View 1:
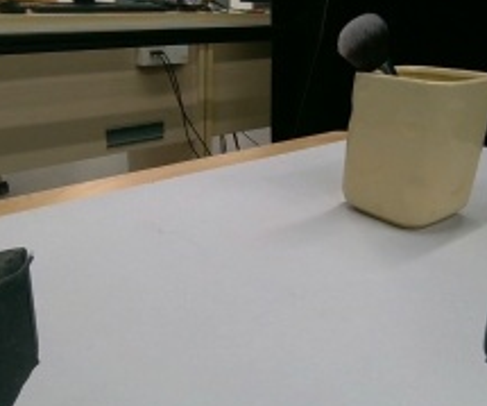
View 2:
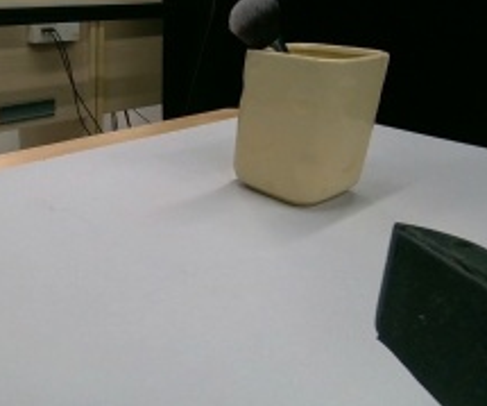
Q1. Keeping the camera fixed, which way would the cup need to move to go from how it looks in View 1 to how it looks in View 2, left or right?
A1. left

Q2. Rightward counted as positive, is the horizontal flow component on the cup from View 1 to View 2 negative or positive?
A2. negative

